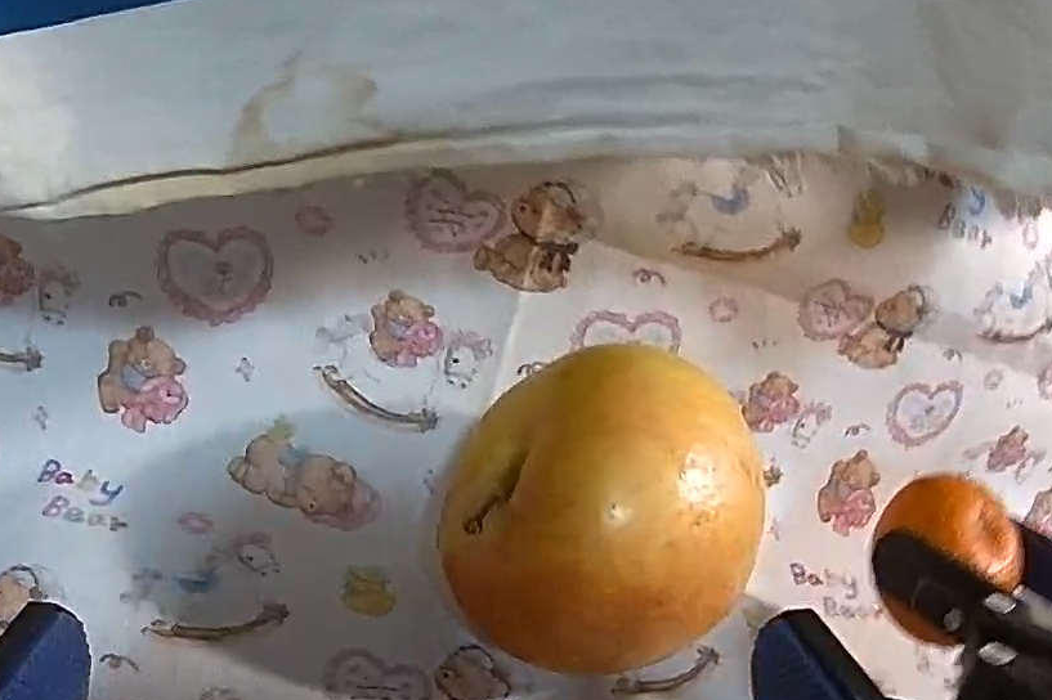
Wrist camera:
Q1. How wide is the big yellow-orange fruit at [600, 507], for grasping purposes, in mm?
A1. 84 mm

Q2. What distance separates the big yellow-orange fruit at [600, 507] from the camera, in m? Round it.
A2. 0.17 m

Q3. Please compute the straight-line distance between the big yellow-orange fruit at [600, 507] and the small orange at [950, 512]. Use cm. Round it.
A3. 11 cm

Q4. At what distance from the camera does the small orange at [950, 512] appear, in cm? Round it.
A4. 18 cm

